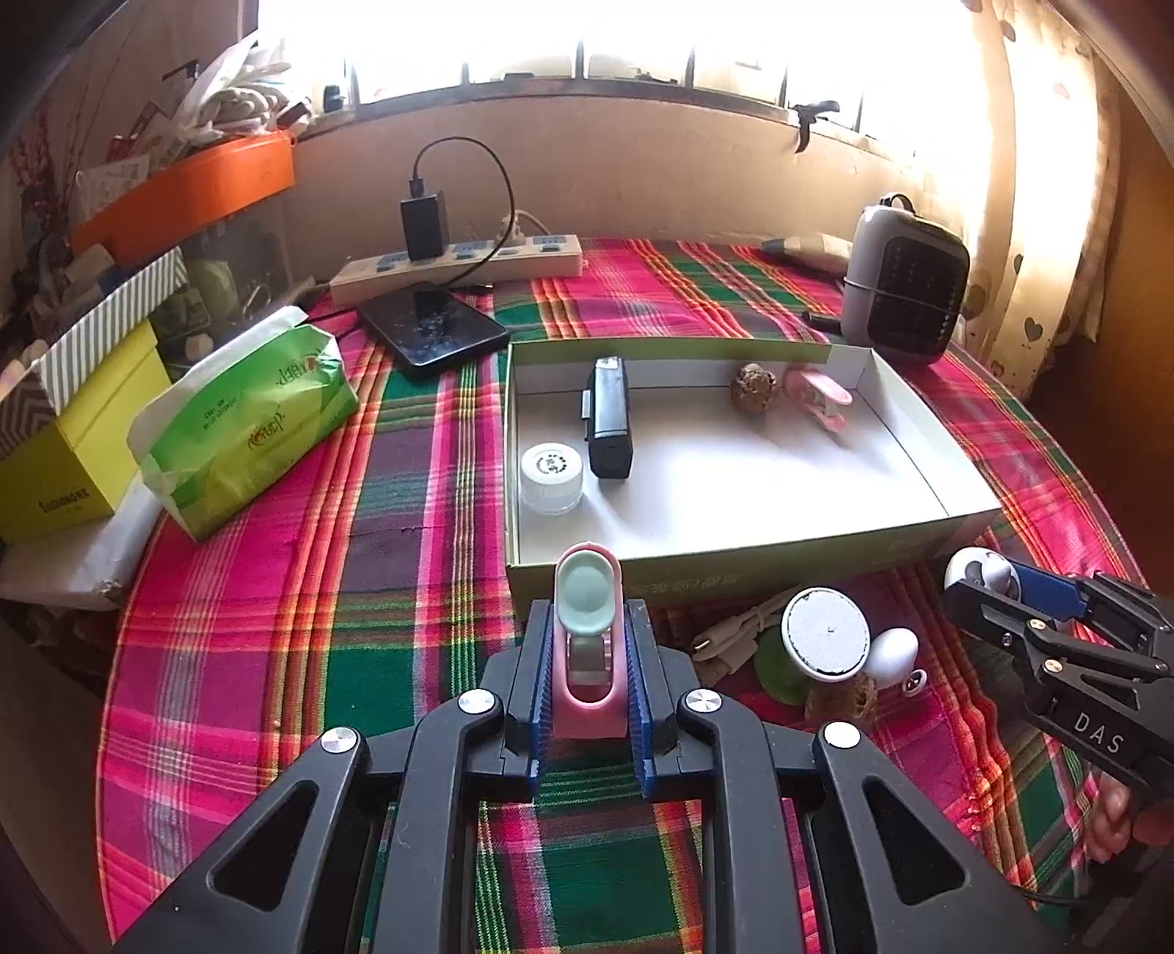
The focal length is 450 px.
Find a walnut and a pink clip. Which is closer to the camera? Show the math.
Walnut: pixel (752, 389), depth ≈ 23.3 cm
Pink clip: pixel (588, 704), depth ≈ 9.6 cm
Depths: 9.6 < 23.3
Closer: pink clip
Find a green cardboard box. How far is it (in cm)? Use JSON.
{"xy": [731, 501], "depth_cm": 20.5}
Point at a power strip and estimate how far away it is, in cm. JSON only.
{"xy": [548, 256], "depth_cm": 38.0}
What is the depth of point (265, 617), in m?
0.16
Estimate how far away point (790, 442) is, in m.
0.23
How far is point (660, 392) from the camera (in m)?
0.26
